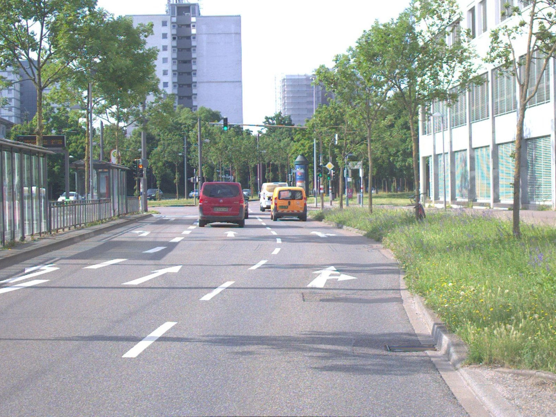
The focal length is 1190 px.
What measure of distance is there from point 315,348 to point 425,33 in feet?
84.2

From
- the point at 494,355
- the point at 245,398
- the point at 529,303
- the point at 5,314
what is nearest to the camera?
the point at 245,398

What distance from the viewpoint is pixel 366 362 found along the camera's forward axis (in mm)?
10967

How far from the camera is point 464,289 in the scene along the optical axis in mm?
14377

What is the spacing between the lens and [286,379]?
32.3ft

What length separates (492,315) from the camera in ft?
39.1

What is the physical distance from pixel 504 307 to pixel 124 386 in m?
4.85

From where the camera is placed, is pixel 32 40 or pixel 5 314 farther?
pixel 32 40

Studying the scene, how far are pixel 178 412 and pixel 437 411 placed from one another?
1849 millimetres

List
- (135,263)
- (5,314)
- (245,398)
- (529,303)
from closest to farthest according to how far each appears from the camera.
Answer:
(245,398), (529,303), (5,314), (135,263)

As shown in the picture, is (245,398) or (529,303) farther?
(529,303)

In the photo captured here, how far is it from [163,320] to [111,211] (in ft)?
113

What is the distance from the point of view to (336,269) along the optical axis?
74.1ft

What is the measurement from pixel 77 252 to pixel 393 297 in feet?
39.9

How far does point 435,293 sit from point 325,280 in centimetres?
401

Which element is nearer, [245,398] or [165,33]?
[245,398]

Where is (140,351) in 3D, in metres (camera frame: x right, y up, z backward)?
(-1.30, -1.34, -11.29)

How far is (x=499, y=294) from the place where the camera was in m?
14.9

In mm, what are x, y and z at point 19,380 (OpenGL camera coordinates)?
(-2078, -1372, -9554)

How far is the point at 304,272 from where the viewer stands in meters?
21.6

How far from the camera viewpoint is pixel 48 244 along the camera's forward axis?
92.5ft

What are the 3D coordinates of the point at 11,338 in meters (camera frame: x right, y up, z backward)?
(-2.72, -1.32, -12.10)

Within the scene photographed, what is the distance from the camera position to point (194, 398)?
8972 millimetres
